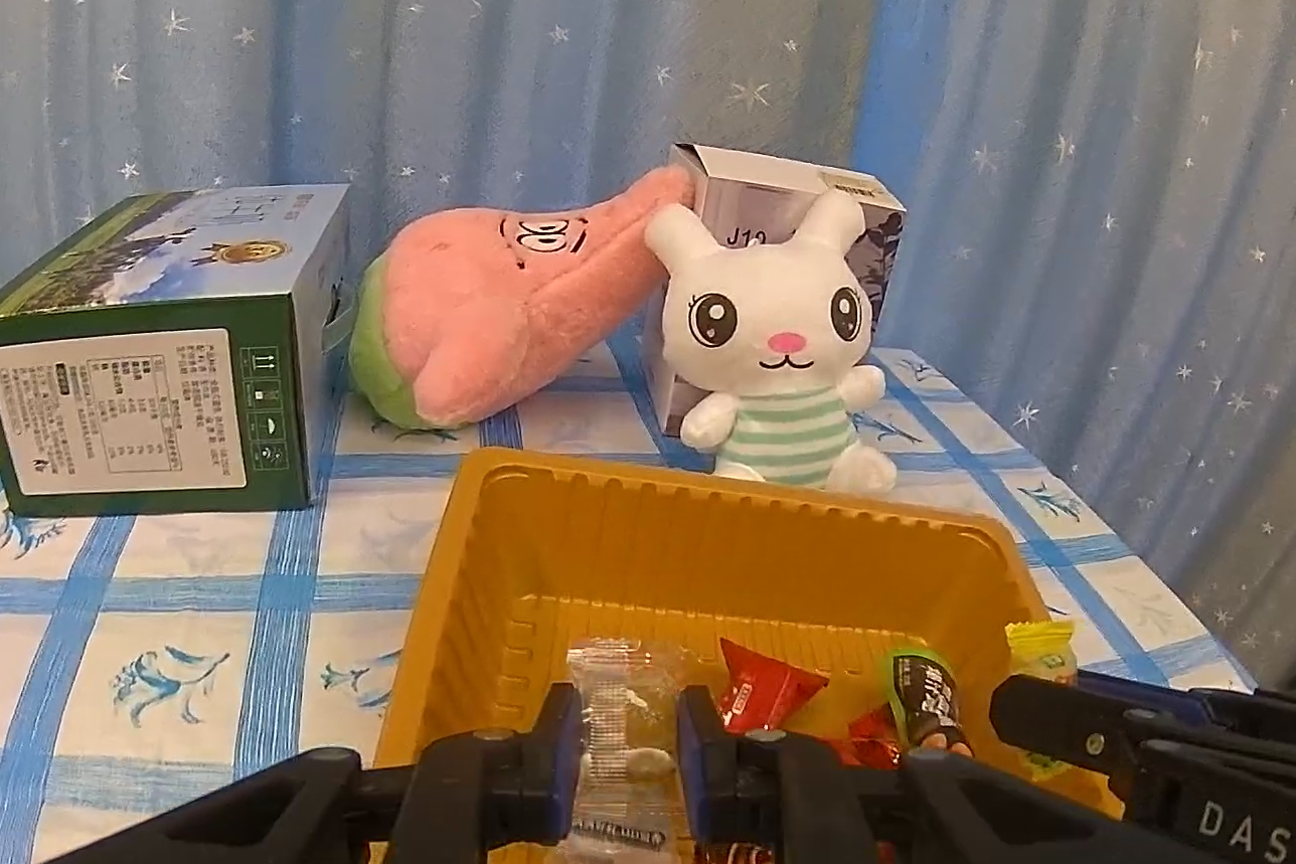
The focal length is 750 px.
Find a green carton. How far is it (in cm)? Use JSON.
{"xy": [147, 371], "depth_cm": 32.0}
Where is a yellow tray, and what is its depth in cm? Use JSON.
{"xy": [549, 552], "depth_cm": 35.2}
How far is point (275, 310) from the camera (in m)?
0.324
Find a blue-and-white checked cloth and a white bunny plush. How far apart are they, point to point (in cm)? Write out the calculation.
Blue-and-white checked cloth: pixel (68, 680), depth ≈ 26.9 cm
White bunny plush: pixel (767, 326), depth ≈ 38.8 cm
Gap across the image ≈ 37.6 cm
Depth gap = 38.8 - 26.9 = 11.9 cm
Distance = √(gap across the image² + depth gap²) = √(37.6² + 11.9²) = 39.4 cm
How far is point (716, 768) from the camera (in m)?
0.101
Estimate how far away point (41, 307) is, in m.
0.286
